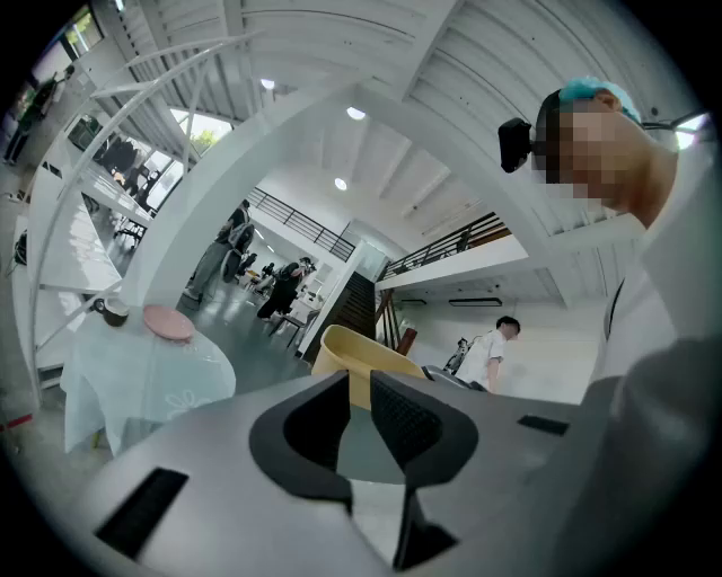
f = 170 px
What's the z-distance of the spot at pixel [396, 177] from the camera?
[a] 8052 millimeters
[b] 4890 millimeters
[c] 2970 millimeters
[b] 4890 millimeters
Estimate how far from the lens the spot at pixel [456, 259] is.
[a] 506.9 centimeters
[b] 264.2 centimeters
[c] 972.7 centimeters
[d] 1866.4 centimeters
[b] 264.2 centimeters
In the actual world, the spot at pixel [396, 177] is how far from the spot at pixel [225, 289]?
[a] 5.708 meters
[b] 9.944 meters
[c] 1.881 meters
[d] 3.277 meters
[a] 5.708 meters
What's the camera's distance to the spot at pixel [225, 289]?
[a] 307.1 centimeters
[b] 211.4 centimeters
[a] 307.1 centimeters
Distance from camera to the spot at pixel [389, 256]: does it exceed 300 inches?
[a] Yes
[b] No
[b] No
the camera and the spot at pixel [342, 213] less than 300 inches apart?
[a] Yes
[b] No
[a] Yes
